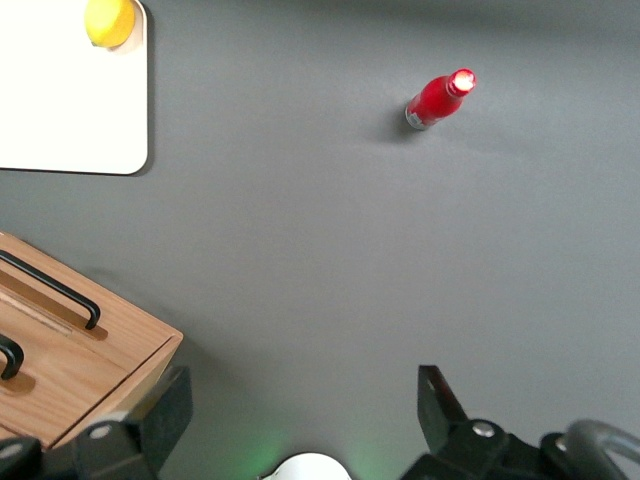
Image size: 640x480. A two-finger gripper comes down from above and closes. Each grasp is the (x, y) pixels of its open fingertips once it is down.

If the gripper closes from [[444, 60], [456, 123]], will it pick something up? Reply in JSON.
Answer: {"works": true}

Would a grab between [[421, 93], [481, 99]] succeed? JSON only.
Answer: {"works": true}

